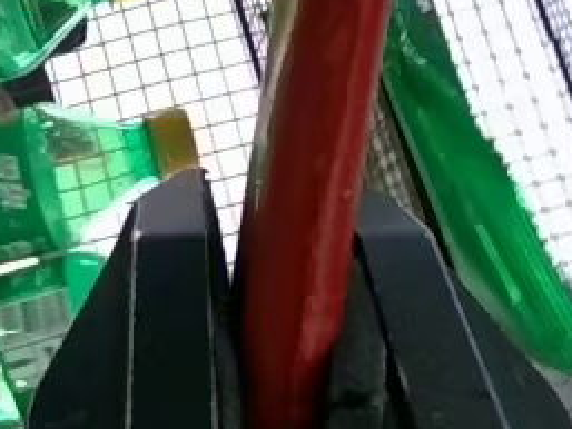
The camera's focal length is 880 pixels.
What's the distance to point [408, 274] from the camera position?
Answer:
7.8 cm
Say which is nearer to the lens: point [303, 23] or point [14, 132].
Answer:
Point [303, 23]
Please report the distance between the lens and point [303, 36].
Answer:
6.5 cm
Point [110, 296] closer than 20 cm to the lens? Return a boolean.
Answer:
True
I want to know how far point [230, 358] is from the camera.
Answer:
7.1 cm
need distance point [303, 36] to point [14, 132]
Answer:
28.4 cm
